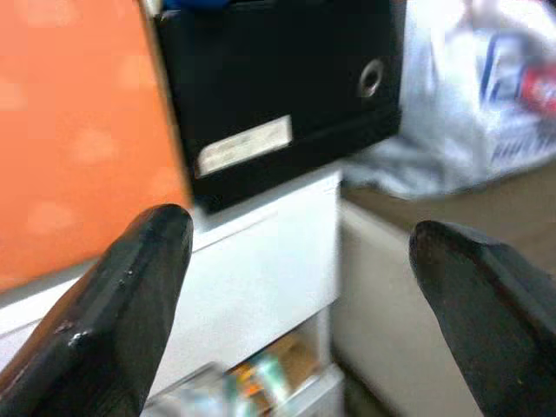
Kindly provide the distance between point (x=19, y=69) and the black box at (x=278, y=86).
Answer: About 0.163 m
The black box at (x=278, y=86) — depth?
Answer: About 0.274 m
Estimate depth: point (x=502, y=347).
Answer: About 0.065 m
Which one is more distant from the lens: point (x=482, y=21) or point (x=19, y=69)?
Answer: Point (x=482, y=21)
